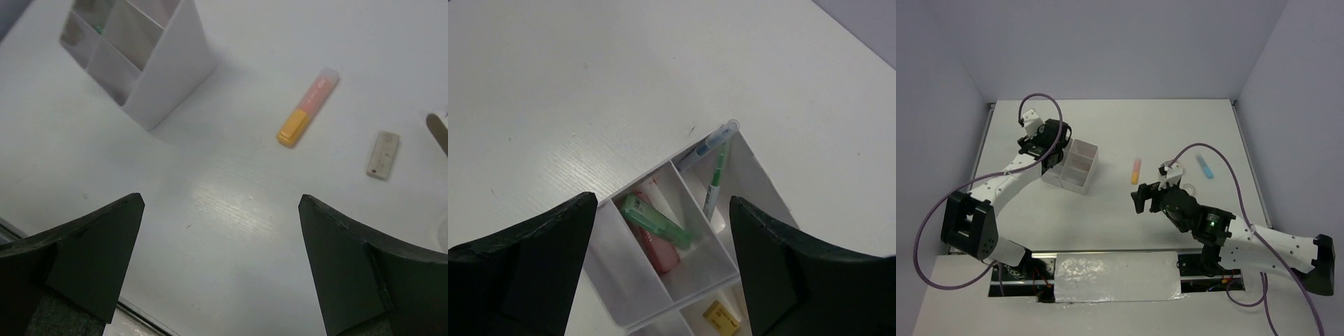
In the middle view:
**open gripper how much for the green marker seen at (658,223)? [inches] Leave out the unit.**
0.8

**Quick one: depth of the pink marker seen at (661,253)? [inches] Leave out the unit.**
10.9

**between the box seen at (759,175) and the tan eraser seen at (721,319) which is further from camera**
tan eraser

**How far off is the green marker seen at (658,223) from whoever took this picture? [inches] Leave out the unit.**
10.2

